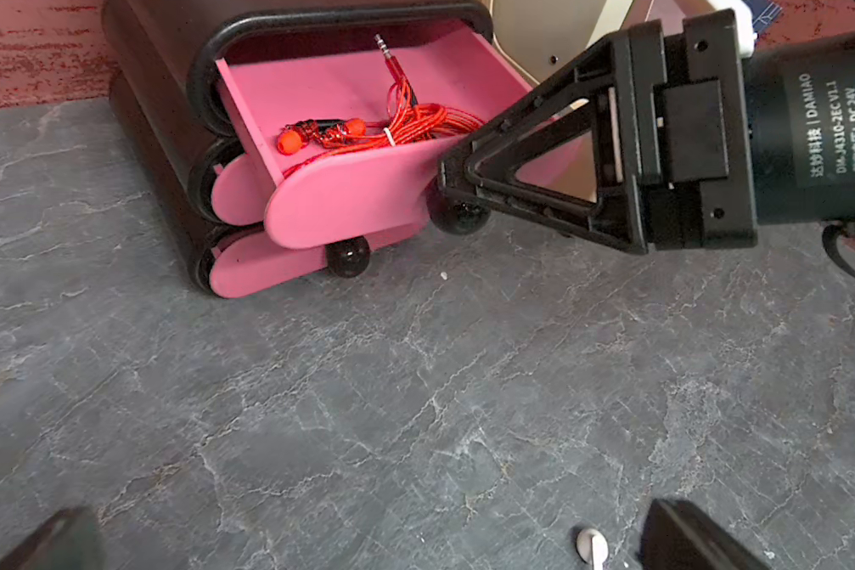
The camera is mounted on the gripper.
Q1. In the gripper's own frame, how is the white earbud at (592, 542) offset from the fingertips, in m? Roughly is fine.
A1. 0.12 m to the right, 0.20 m down, 0.14 m forward.

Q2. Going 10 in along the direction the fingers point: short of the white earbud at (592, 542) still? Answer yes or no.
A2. No.

